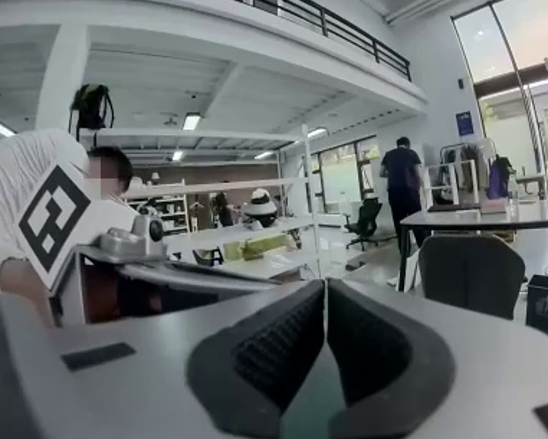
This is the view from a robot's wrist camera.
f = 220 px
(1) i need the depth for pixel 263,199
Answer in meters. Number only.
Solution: 2.20
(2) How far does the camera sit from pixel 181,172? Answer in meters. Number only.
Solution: 6.30
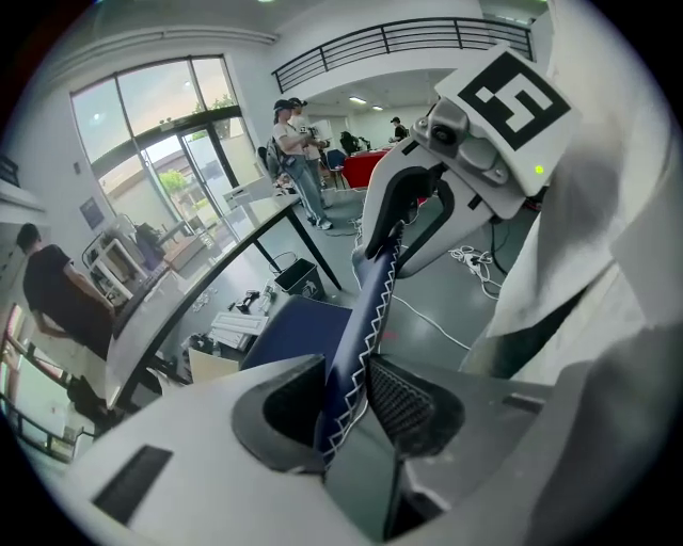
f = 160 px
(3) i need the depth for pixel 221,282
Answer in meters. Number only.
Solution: 1.78
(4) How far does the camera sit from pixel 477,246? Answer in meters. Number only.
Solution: 1.23
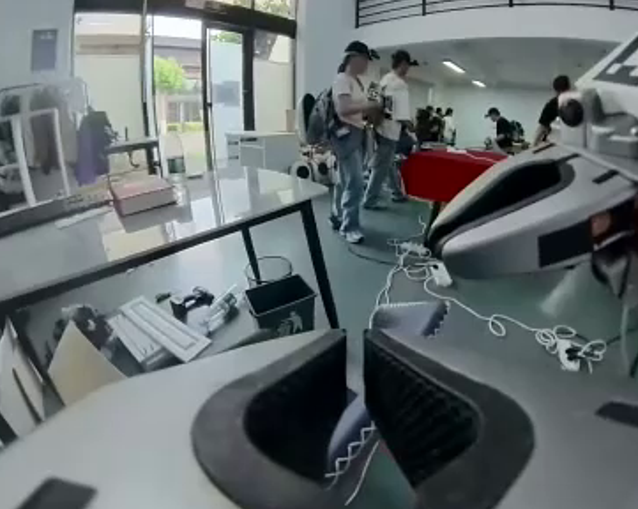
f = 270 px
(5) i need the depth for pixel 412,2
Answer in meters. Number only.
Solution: 3.23
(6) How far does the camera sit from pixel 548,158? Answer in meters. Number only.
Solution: 0.12
